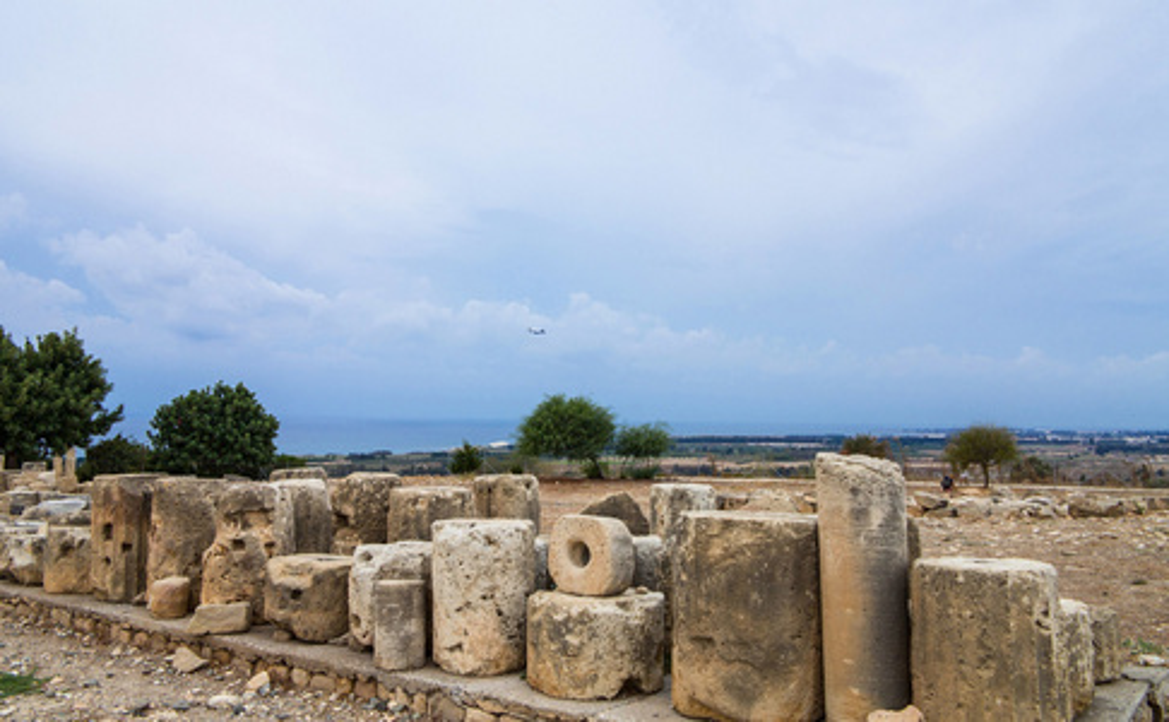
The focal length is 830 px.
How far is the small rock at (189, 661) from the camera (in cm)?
725.2
